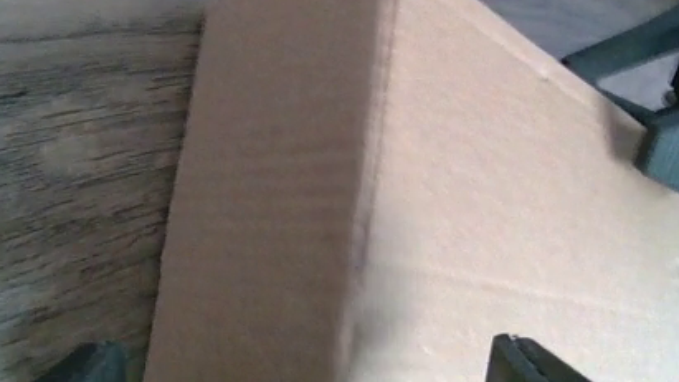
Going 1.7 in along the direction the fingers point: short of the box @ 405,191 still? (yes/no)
no

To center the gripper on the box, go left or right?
right

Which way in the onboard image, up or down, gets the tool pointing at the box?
up

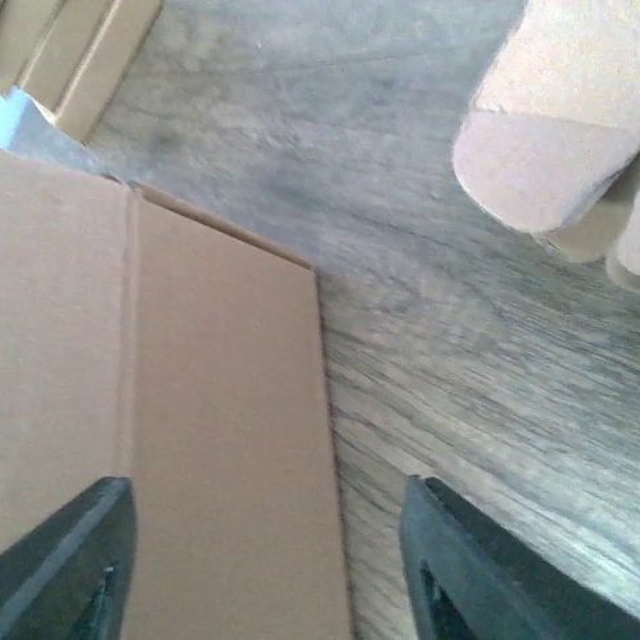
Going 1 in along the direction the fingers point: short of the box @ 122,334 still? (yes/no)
yes

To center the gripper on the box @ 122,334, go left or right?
left

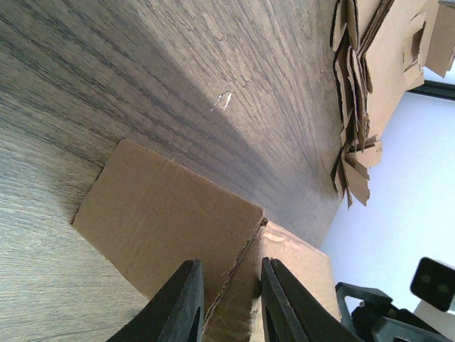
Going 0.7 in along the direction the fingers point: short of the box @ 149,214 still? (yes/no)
yes

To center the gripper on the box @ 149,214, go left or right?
left

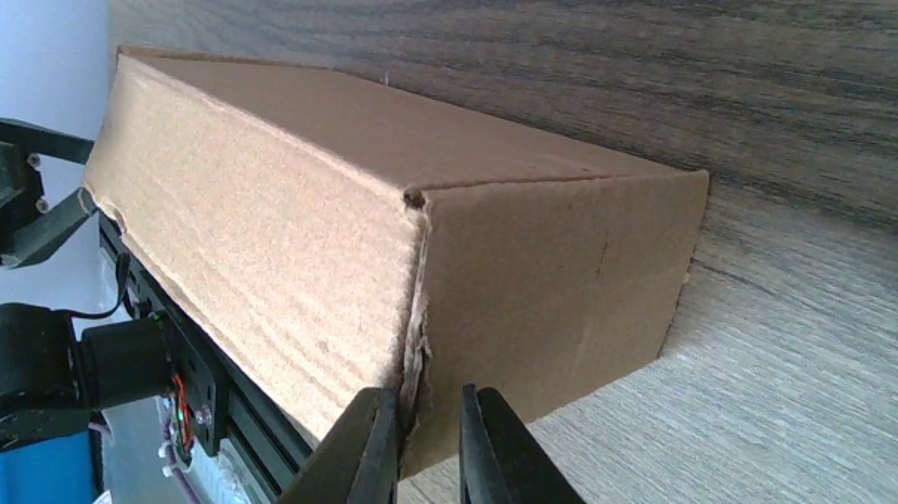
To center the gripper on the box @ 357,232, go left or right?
left

